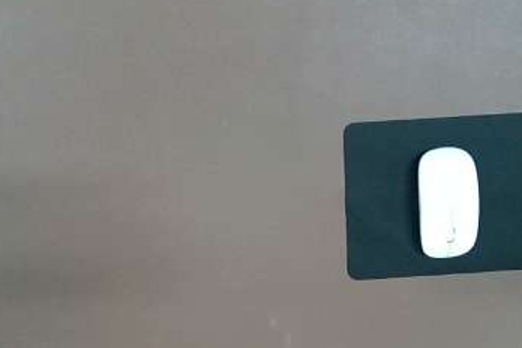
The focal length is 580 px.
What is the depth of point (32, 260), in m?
0.60
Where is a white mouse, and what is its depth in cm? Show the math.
Location: (447, 170)
Edges: (449, 147), (449, 257)
Apparent size = 257 − 147 = 110 px
True size ≈ 10.9 cm
Depth = focal length × true size ÷ apparent size = 580 × 10.9 ÷ 110 = 57.5 cm
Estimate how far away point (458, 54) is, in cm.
56.2
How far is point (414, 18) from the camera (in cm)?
55.6
